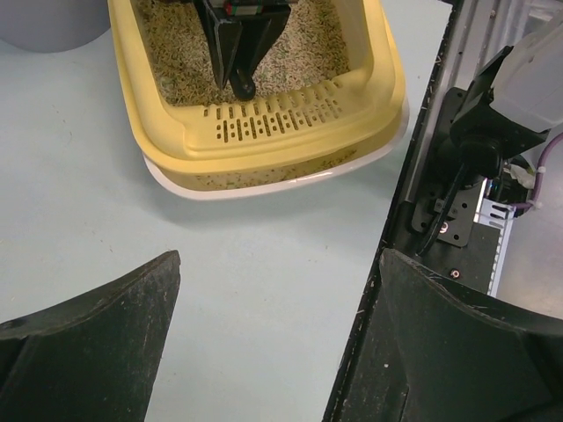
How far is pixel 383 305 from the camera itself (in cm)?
38.0

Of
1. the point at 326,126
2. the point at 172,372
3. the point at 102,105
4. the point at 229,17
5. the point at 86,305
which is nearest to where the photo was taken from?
the point at 86,305

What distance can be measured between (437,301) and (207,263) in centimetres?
31.9

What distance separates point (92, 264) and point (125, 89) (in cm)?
19.2

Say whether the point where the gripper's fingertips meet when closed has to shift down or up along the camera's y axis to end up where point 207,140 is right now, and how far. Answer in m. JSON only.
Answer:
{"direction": "up", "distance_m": 0.084}

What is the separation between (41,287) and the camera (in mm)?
372

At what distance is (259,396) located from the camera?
1.172 feet

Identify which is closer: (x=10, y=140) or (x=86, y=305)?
(x=86, y=305)

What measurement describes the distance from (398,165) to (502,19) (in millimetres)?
266

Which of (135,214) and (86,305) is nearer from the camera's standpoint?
(86,305)

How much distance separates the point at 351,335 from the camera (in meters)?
0.37

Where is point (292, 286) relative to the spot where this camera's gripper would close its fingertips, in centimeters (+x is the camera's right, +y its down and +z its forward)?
(1.1, 6.3, 23.3)

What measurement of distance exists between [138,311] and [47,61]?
47.0 centimetres

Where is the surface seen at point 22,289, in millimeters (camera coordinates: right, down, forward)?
(-286, 83, 371)

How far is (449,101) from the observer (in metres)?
0.43

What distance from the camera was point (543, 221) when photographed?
16.09 inches

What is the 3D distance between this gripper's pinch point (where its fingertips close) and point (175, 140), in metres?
0.20

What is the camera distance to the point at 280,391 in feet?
1.18

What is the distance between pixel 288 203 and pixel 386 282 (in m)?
0.27

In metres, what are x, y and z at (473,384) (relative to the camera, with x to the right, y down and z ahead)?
(0.042, 0.038, 0.076)

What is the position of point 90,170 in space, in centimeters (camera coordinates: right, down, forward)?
(-22.9, -5.1, 40.2)

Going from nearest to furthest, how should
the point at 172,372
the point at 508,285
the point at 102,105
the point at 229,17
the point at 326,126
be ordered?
the point at 229,17 → the point at 326,126 → the point at 172,372 → the point at 508,285 → the point at 102,105

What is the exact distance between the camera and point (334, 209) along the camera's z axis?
40.3 cm

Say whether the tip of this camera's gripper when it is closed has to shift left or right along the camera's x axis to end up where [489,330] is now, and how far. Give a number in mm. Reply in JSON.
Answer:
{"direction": "right", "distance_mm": 44}

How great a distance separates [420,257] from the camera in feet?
1.27

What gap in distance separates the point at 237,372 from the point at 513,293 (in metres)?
0.32

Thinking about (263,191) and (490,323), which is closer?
(490,323)
